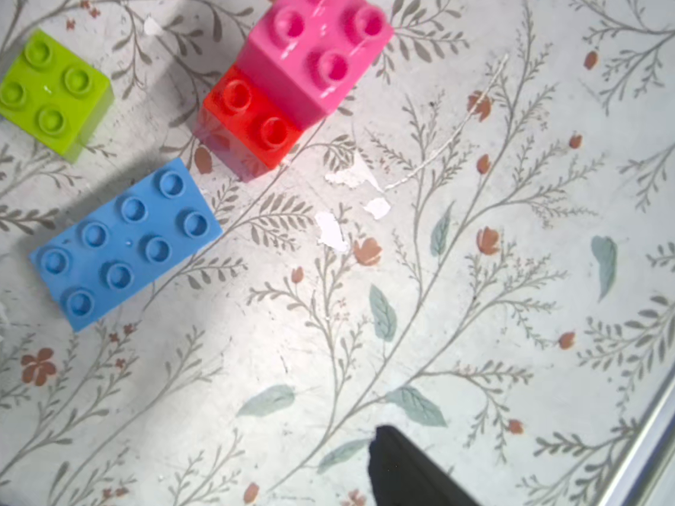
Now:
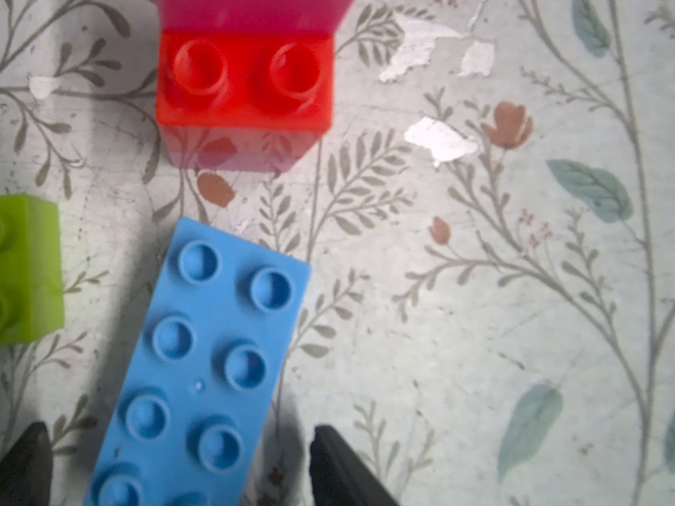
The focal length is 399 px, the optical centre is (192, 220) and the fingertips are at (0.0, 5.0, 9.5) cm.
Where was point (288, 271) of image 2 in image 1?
[210, 223]
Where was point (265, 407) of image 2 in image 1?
[153, 278]
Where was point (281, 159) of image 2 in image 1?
[247, 173]
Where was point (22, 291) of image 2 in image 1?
[74, 126]
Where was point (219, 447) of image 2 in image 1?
[119, 277]
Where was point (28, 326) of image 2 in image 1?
[64, 145]
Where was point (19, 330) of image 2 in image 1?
[58, 143]
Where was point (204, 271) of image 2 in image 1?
[171, 190]
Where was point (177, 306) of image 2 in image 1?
[145, 197]
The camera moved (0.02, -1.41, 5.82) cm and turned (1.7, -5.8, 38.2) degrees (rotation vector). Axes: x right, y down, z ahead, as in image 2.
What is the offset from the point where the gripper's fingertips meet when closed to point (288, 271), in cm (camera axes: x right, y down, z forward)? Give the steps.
In image 1: (210, 223)
Lens distortion: small
Corrected for the turn = (210, 223) rotated by (-1.7, 5.8, -38.2) degrees = (250, 209)
Shift in y = 209 − 271 = -62 px
Pixels from centre = 209 − 220 = -11 px
Depth = (focal length × move down − pixels from centre × move ahead) ÷ shift = (399 × (-1.41) − (-11) × 5.82) ÷ (-62) = (-562.59 − (-64.02)) ÷ (-62) = -498.57 ÷ (-62) = 8.0 cm
Right of the camera = (x − centre x) × depth ÷ focal length = (288 − 192) × 8.0 ÷ 399 = 1.9 cm
Down from the camera = (y − centre y) × depth ÷ focal length = (271 − 220) × 8.0 ÷ 399 = 1.0 cm
Offset = (right, down, depth) − fingertips = (1.9, 1.0, 8.0) − (0.0, 5.0, 9.5) = (1.9, -4.0, -1.5) cm
Is that point where the fingertips would close? no
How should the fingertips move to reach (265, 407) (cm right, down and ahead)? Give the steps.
In image 1: (153, 278)
Lens distortion: small
Corrected for the turn = (153, 278) rotated by (-1.7, 5.8, -38.2) degrees = (239, 288)
Shift in y = 288 − 407 = -119 px
Pixels from centre = 288 − 220 = 68 px
Depth = (focal length × move down − pixels from centre × move ahead) ÷ shift = (399 × (-1.41) − 68 × 5.82) ÷ (-119) = (-562.59 − 395.76) ÷ (-119) = -958.35 ÷ (-119) = 8.1 cm
Right of the camera ≈ 1.5 cm
Down from the camera ≈ 3.5 cm
Offset = (right, down, depth) − fingertips = (1.5, 3.5, 8.1) − (0.0, 5.0, 9.5) = (1.5, -1.5, -1.4) cm
Is that point where the fingertips would close? no
